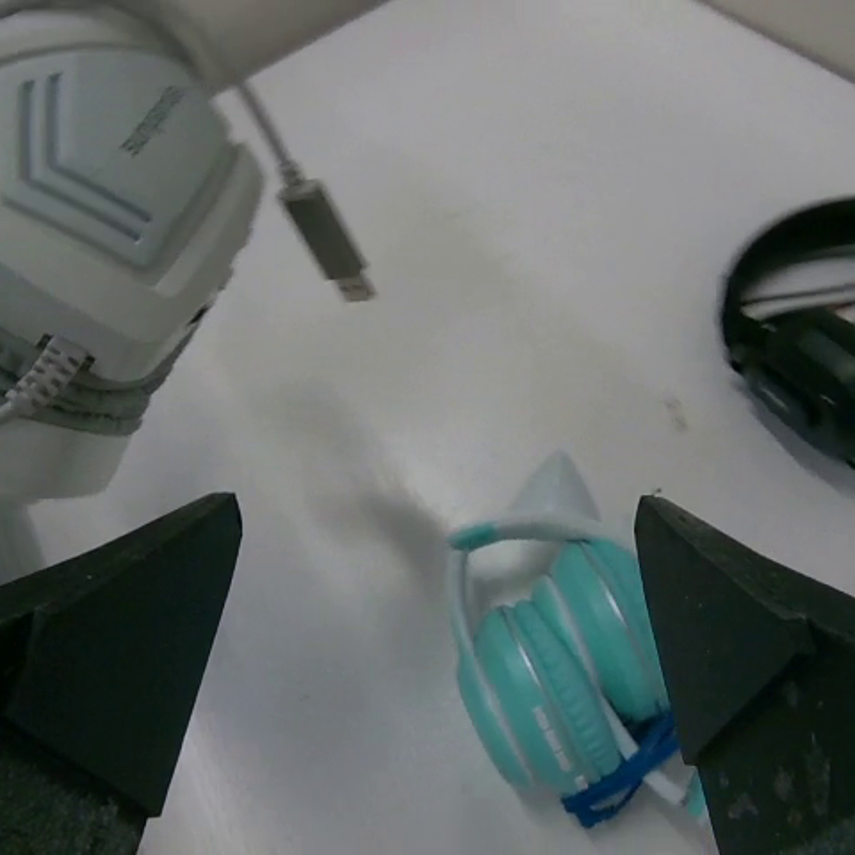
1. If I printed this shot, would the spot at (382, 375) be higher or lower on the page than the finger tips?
In the shot, the spot at (382, 375) appears higher than the finger tips.
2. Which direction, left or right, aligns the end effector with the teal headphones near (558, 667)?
Going by the photo, right.
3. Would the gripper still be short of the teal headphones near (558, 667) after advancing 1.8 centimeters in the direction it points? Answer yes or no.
Yes.
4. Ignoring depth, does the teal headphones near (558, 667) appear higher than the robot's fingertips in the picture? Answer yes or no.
No.
